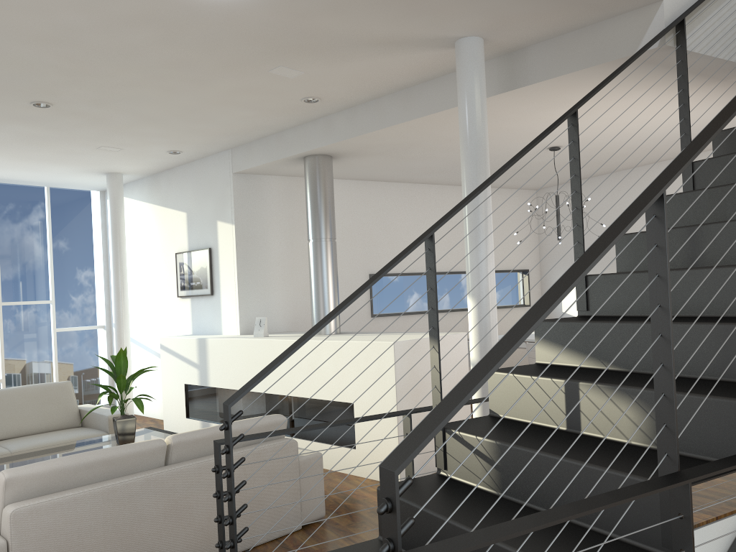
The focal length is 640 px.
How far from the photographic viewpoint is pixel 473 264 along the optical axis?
10.6ft

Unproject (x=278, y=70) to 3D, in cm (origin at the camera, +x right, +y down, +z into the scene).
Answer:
(-50, -124, 356)

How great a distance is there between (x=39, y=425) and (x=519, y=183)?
488cm

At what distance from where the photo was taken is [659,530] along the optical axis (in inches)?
57.6

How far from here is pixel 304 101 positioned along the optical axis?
4.13 meters

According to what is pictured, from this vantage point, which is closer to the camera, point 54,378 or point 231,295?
point 231,295

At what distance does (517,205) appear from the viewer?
6935 mm

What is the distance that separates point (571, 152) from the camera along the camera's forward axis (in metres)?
2.56

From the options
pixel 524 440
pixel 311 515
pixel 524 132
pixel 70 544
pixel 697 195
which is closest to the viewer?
pixel 524 440

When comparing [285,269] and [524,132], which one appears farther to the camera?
[285,269]

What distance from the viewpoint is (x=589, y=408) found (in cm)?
193

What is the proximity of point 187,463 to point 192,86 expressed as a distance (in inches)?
87.5

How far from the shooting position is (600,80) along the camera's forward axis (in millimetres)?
3360

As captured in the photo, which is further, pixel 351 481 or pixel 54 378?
pixel 54 378

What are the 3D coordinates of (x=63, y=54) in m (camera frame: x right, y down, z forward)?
(-1.53, -1.19, 3.20)

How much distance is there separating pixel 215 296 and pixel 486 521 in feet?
13.8

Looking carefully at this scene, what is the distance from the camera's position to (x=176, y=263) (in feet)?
19.5

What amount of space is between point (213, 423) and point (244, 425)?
7.40ft

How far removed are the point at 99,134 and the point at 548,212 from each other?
14.9ft

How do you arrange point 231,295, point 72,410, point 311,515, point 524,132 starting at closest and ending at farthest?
point 311,515
point 524,132
point 72,410
point 231,295

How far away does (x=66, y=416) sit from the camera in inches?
191

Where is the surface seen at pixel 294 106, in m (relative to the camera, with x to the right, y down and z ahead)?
(-0.49, -1.24, 4.23)

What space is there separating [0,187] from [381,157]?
3.96 m
